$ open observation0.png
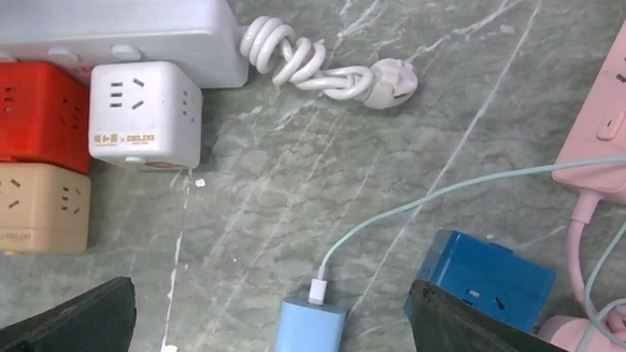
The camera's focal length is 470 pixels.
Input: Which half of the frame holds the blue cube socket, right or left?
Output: Right
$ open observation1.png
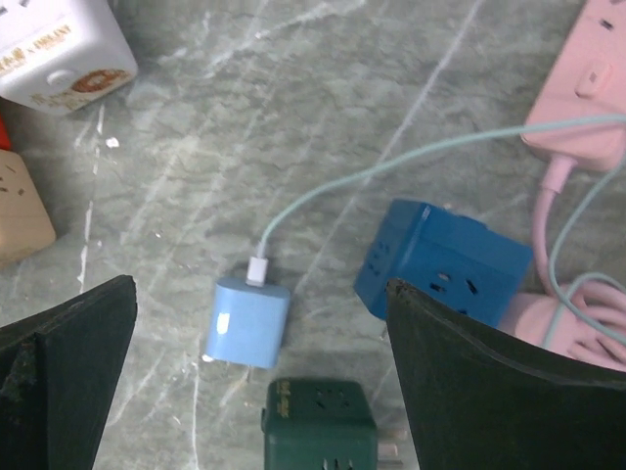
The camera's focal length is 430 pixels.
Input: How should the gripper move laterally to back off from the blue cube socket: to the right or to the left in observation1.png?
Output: Left
